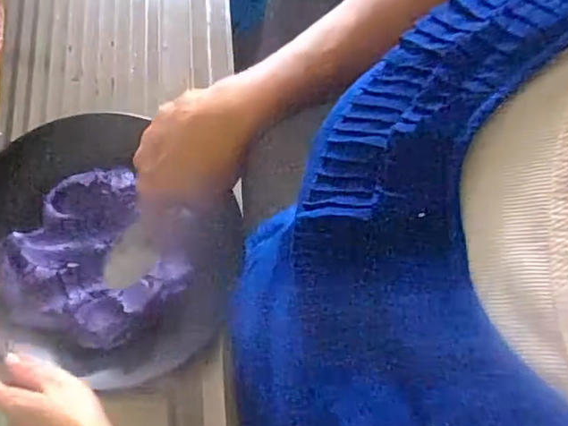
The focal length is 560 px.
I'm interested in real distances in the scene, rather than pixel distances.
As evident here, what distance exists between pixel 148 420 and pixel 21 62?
0.50 meters

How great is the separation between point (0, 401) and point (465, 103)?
0.39 meters

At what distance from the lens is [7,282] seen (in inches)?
19.02

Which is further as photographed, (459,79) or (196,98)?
(196,98)

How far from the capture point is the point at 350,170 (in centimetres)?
26.4

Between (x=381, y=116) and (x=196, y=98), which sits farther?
(x=196, y=98)

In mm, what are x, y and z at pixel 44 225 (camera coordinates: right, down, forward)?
(-235, 13, 515)

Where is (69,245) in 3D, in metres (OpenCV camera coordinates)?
(-0.206, 0.031, 0.506)

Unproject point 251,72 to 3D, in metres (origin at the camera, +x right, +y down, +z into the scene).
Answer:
(-0.024, -0.095, 0.380)

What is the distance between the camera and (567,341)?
19.9 cm

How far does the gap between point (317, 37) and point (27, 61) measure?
49.6 centimetres

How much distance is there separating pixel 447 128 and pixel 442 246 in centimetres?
4.9

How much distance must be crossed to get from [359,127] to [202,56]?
64.6cm

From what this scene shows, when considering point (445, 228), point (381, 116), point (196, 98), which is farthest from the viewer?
point (196, 98)

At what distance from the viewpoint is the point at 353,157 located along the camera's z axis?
264 mm

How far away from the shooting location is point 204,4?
80.7 centimetres

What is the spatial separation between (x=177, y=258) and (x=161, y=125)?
0.607ft

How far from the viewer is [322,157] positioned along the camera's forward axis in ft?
0.89

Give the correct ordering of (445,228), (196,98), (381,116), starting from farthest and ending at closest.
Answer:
(196,98) → (381,116) → (445,228)

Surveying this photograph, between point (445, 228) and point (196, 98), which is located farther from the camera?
point (196, 98)

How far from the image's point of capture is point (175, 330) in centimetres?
51.0

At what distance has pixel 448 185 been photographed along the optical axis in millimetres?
242

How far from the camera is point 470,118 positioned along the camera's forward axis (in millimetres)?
241
